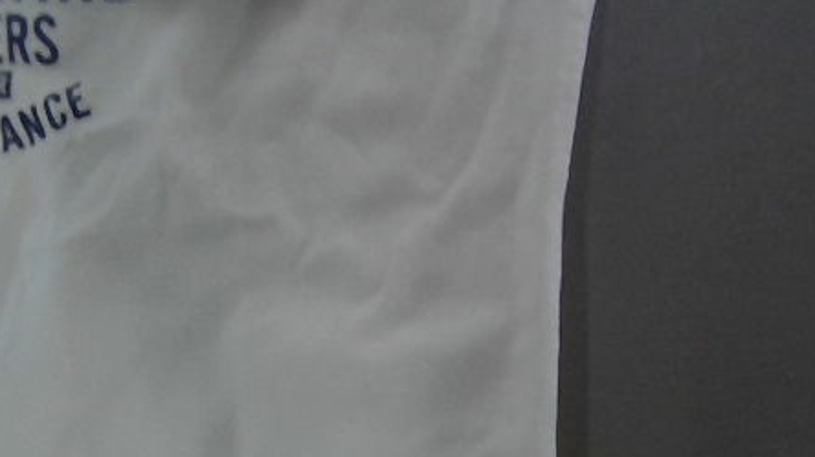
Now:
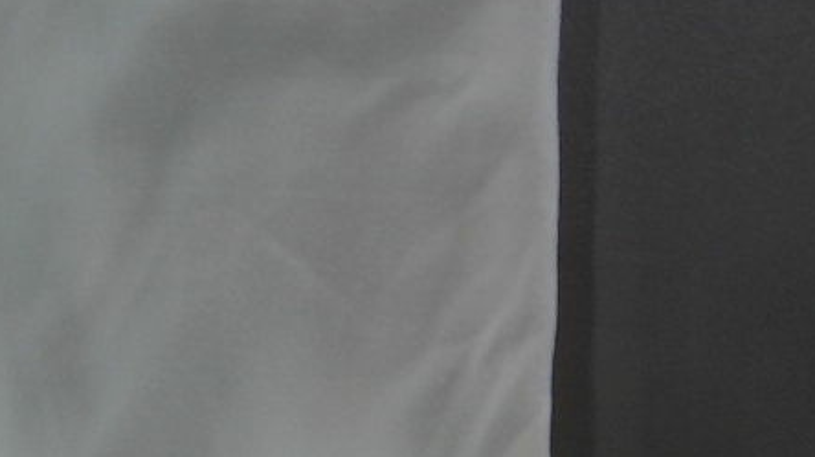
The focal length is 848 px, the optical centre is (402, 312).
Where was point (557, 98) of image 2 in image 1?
[556, 450]
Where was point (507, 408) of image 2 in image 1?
out of view
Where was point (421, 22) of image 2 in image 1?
[451, 391]
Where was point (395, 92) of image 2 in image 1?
[431, 441]
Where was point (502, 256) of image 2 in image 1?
out of view
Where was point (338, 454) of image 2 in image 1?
out of view
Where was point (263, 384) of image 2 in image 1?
out of view
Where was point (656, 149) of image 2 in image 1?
out of view
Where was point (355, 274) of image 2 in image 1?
out of view
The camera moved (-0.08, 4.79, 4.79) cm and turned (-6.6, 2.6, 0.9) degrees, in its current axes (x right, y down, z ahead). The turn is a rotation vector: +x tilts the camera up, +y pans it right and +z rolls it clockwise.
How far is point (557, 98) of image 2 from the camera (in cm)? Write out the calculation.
Match in image 1: (556, 450)
Lens distortion: small
Without the rotation = (556, 450) rotated by (6.6, -2.6, -0.9) degrees = (516, 348)
Shift in y = 348 - 98 = 250 px
Pixels from centre = 348 - 312 = 36 px
Depth = (focal length * move down - pixels from centre * move ahead) / shift = (848 * 4.79 - 36 * 4.79) / 250 = (4061.92 - 172.44) / 250 = 3889.48 / 250 = 15.6 cm
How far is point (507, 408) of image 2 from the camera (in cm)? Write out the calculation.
Match in image 1: out of view, so can't triangulate
Depth: about 16.1 cm
